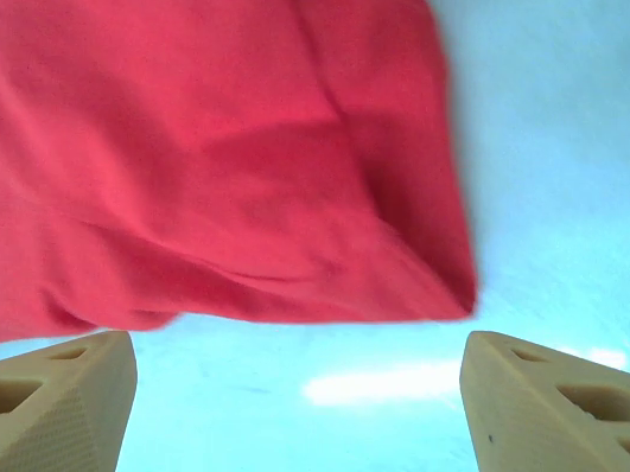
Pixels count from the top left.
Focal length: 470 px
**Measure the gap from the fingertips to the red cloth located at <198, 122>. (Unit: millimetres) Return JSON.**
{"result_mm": 124}

